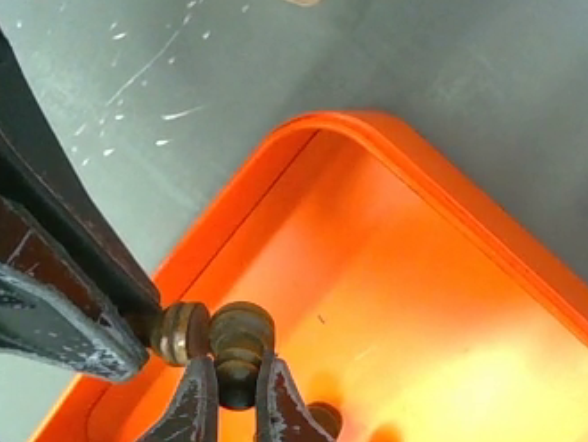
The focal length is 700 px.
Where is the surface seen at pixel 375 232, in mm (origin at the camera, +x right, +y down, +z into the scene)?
(26, 4, 231)

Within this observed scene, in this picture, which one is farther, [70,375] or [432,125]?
[70,375]

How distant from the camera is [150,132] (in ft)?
0.826

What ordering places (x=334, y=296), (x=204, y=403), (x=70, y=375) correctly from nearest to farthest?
(x=204, y=403), (x=334, y=296), (x=70, y=375)

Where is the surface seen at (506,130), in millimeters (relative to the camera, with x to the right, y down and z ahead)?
(64, -27, 217)

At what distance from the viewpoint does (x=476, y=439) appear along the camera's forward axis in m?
0.231

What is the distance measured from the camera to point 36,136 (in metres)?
0.127

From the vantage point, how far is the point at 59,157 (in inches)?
5.26

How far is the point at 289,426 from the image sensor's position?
102 millimetres

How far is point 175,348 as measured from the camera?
15.2 centimetres

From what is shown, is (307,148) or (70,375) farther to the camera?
(70,375)

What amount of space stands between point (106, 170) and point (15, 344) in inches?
4.78

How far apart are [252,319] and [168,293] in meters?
0.077

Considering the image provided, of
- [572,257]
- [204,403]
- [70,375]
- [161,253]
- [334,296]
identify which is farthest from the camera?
[70,375]

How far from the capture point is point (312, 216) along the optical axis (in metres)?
0.236

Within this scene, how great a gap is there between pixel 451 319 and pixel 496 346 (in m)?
0.016

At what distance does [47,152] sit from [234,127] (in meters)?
0.117

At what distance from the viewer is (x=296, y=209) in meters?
0.238

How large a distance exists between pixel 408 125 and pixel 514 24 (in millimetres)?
42

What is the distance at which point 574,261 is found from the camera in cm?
21.7

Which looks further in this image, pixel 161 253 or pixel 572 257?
pixel 161 253

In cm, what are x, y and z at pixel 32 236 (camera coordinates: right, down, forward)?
(-4.6, 0.3, 12.2)

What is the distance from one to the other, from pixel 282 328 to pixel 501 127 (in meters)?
0.098
